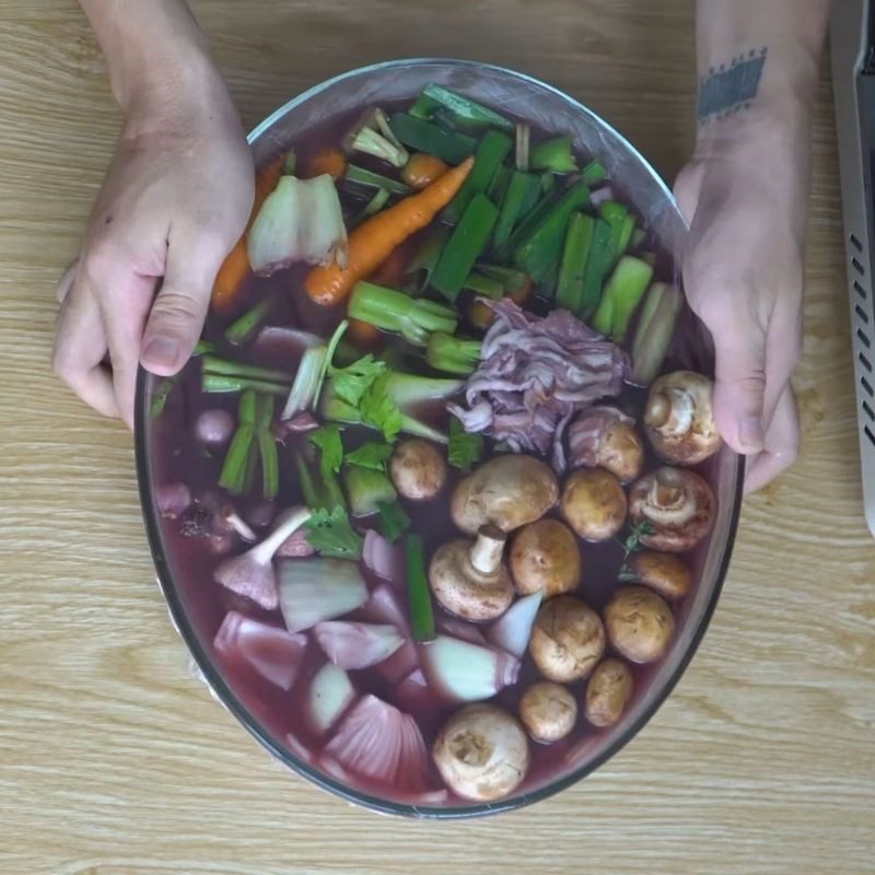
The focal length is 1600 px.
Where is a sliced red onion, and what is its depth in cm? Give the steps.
Pixel: (467, 668)
Endpoints: (422, 661), (517, 677)
Apparent size = √((517 - 422)² + (677 - 661)²) = 96 px
True size ≈ 4.5 cm
Distance from the camera = focal length × true size / apparent size = 1600 × 4.5 / 96 = 75.0 cm
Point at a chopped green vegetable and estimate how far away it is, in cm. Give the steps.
Pixel: (465, 246)
Endpoints: (442, 293), (488, 198)
Apparent size = √((488 - 442)² + (293 - 198)²) = 106 px
True size ≈ 5.3 cm
Distance from the camera = focal length × true size / apparent size = 1600 × 5.3 / 106 = 80.0 cm
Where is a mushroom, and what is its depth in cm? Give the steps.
Pixel: (504, 493)
Endpoints: (451, 511), (555, 477)
Apparent size = √((555 - 451)² + (511 - 477)²) = 109 px
True size ≈ 5.2 cm
Distance from the camera = focal length × true size / apparent size = 1600 × 5.2 / 109 = 76.3 cm
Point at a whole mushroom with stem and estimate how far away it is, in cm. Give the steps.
Pixel: (481, 753)
Endpoints: (467, 707), (498, 798)
Apparent size = √((498 - 467)² + (798 - 707)²) = 96 px
True size ≈ 4.4 cm
Distance from the camera = focal length × true size / apparent size = 1600 × 4.4 / 96 = 73.3 cm
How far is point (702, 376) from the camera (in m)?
0.776
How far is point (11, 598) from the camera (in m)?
0.800
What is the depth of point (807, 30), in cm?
81.0
